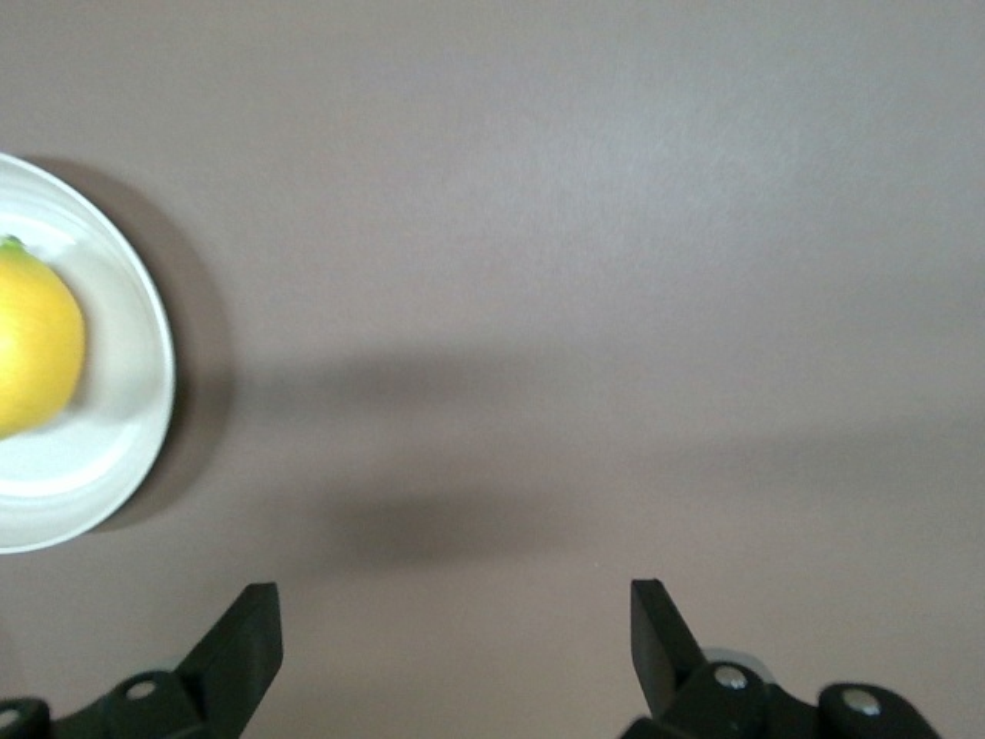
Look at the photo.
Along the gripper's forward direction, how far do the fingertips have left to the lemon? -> About 11.0 cm
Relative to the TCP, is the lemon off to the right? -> No
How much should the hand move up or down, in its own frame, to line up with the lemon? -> 6.8 cm up
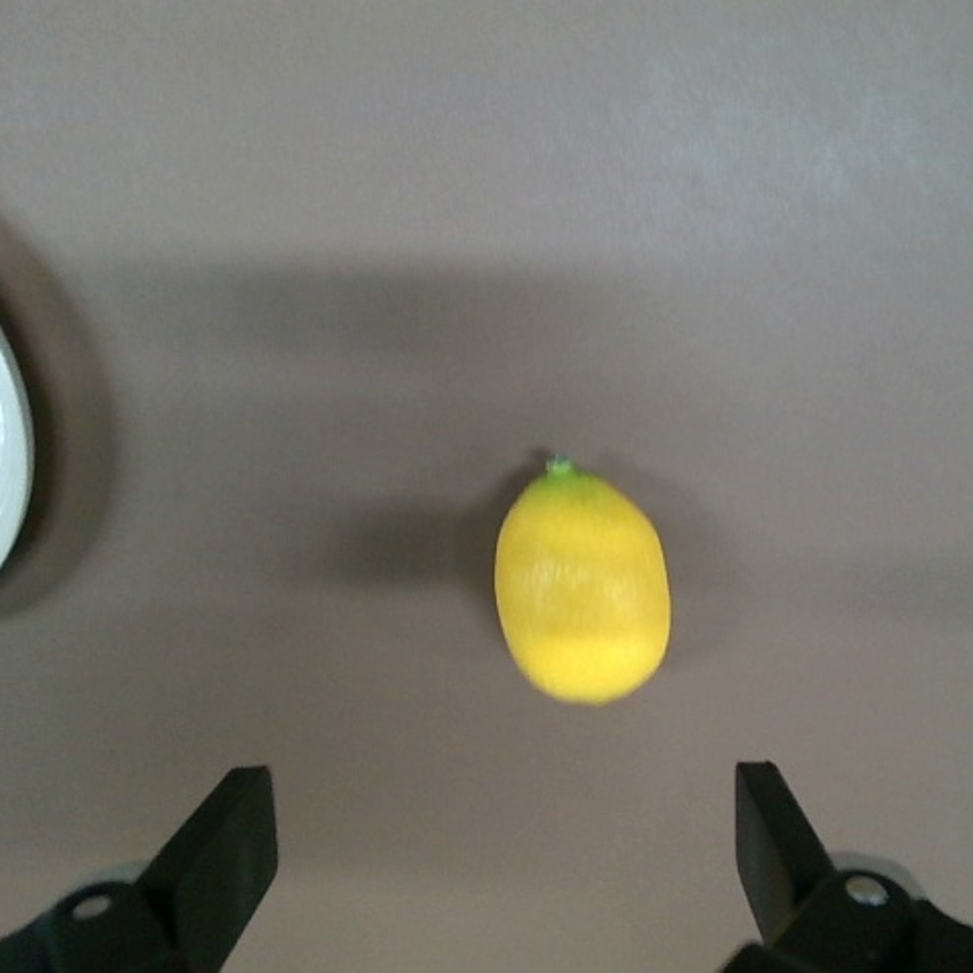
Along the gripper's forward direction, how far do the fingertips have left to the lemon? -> About 9.9 cm
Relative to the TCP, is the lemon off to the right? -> Yes
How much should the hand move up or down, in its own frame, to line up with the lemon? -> 1.4 cm up
